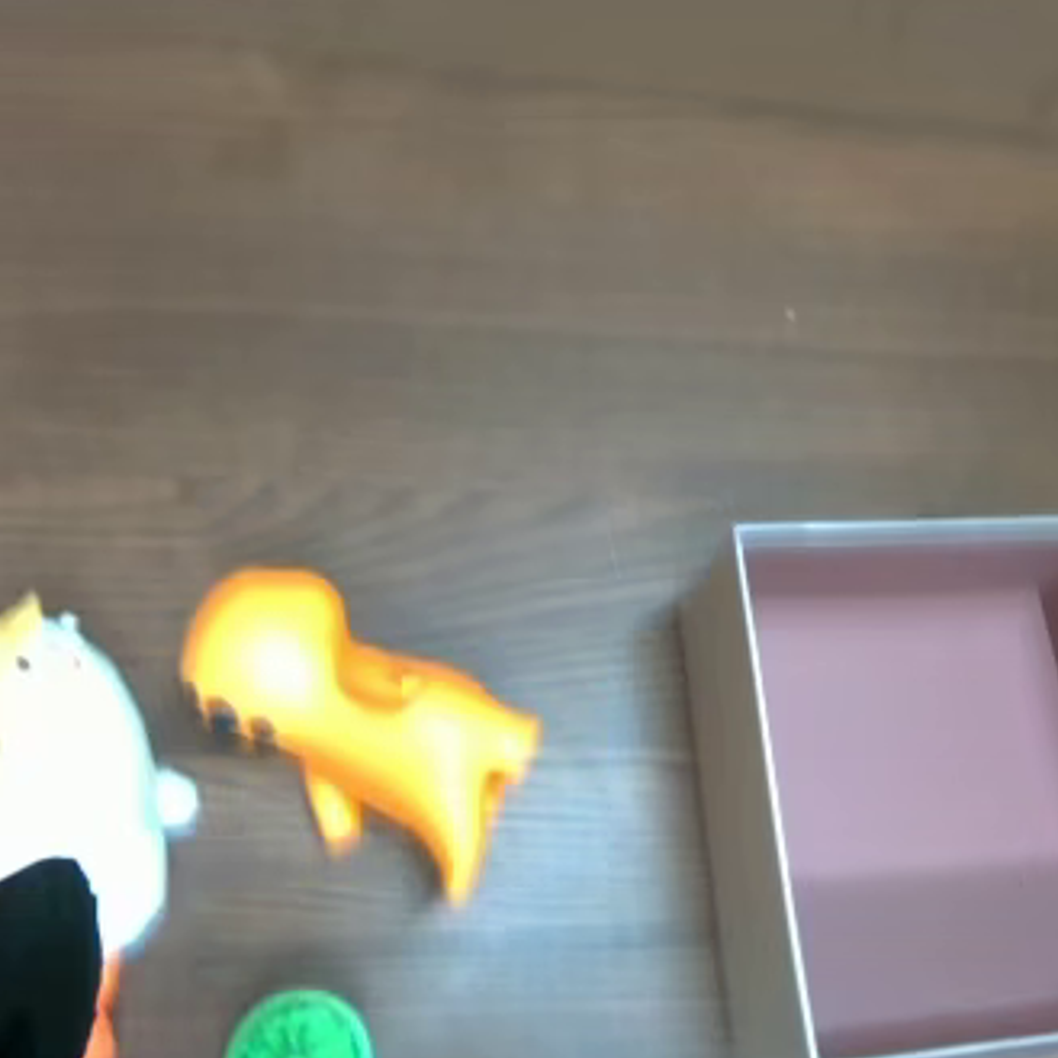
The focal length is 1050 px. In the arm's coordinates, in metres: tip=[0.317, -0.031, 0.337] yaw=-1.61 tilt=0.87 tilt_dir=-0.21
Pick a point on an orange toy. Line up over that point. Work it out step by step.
Orange toy: pixel (410, 747)
Spot straight below the gripper: (428, 962)
Gap right in the image ≈ -0.015 m
Gap up in the image ≈ 0.072 m
Image right, in the arm's axes = (cos(yaw), sin(yaw)) = (cos(-1.61), sin(-1.61)) = (-0.039, -0.999)
Image up, in the arm's axes = (-sin(yaw), cos(yaw)) = (0.999, -0.039)
Move = gap right · image right + gap up · image up = -0.015 · (-0.039, -0.999) + 0.072 · (0.999, -0.039) = (0.073, 0.012) m
Target = tip + move = (0.317, -0.031) + (0.073, 0.012) = (0.390, -0.019) m
Length of the move = √(0.073² + 0.012²) = 0.074 m
Lined up before the move (within 0.02 m)? 0.074 ≥ 0.02, so no
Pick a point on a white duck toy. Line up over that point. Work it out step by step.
White duck toy: pixel (62, 792)
Spot straight below the gripper: (428, 962)
Gap right in the image ≈ -0.129 m
Gap up in the image ≈ 0.051 m
Image right, in the arm's axes = (cos(yaw), sin(yaw)) = (cos(-1.61), sin(-1.61)) = (-0.039, -0.999)
Image up, in the arm's axes = (-sin(yaw), cos(yaw)) = (0.999, -0.039)
Move = gap right · image right + gap up · image up = -0.129 · (-0.039, -0.999) + 0.051 · (0.999, -0.039) = (0.056, 0.127) m
Target = tip + move = (0.317, -0.031) + (0.056, 0.127) = (0.373, 0.096) m
Length of the move = √(0.056² + 0.127²) = 0.139 m
Lined up before the move (within 0.02 m)? 0.139 ≥ 0.02, so no
